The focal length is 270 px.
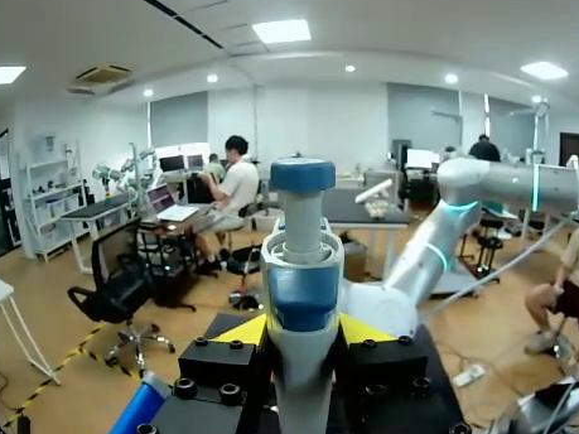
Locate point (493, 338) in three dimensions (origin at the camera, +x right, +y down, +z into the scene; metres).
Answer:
(1.507, 0.916, 1.408)

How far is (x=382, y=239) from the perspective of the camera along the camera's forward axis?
3423 mm

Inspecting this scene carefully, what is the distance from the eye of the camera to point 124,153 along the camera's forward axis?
5024mm

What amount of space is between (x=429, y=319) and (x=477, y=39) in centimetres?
312.8

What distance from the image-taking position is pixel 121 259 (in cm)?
136.1

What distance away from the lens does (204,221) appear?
2.484 meters

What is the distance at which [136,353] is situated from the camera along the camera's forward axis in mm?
1390

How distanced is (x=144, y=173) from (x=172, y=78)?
1.904 m

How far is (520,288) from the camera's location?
6.263ft

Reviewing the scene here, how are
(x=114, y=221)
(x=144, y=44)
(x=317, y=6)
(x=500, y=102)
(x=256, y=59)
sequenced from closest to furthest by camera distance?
(x=317, y=6) < (x=144, y=44) < (x=256, y=59) < (x=114, y=221) < (x=500, y=102)

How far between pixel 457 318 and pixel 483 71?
3.714m

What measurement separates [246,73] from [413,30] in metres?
2.892

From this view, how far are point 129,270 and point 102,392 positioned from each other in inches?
34.09

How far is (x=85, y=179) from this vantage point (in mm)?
3958

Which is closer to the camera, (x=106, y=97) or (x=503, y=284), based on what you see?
(x=503, y=284)

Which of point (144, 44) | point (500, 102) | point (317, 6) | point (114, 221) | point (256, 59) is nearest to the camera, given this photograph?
point (317, 6)

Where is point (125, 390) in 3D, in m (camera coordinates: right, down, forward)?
(-1.033, 1.078, 1.174)

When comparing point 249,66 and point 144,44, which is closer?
point 144,44

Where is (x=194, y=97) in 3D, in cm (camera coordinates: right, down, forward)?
(-213.3, -265.2, 530.9)

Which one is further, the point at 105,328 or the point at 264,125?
the point at 264,125

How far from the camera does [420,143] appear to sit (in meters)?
4.921

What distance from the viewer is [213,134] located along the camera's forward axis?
17.925 feet

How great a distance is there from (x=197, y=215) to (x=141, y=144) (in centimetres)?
469.9
